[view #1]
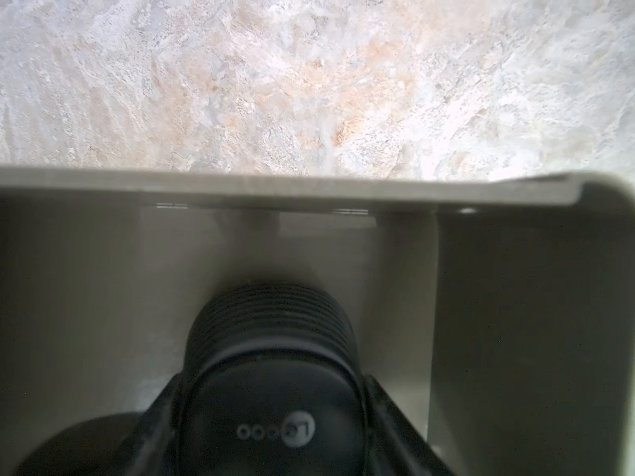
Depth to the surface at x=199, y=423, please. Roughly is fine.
0.07 meters
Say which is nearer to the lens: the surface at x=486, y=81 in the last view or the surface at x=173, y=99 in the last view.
the surface at x=173, y=99 in the last view
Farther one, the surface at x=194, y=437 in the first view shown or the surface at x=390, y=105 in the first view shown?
the surface at x=390, y=105 in the first view shown
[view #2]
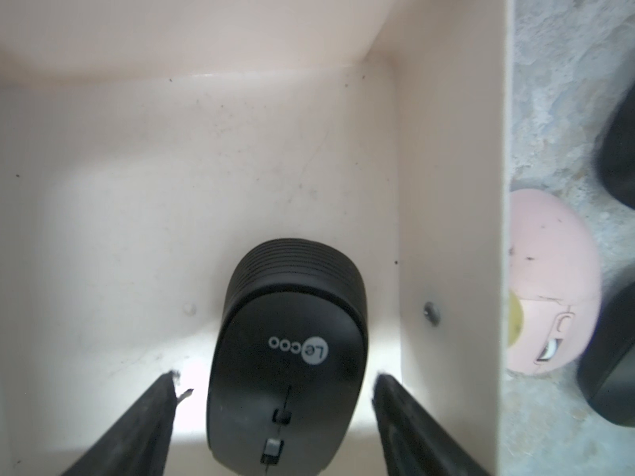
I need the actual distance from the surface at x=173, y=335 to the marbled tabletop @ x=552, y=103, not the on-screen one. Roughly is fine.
0.24 meters
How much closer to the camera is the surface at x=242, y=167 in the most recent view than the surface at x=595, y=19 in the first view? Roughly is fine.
0.18 meters
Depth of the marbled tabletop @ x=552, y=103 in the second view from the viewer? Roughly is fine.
0.17 meters
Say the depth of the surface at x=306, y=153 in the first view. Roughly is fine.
0.25 meters
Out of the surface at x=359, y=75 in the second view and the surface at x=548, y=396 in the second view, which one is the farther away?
the surface at x=548, y=396 in the second view
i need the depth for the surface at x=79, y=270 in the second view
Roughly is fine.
0.11 meters
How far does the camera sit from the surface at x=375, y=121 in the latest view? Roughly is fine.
0.13 meters
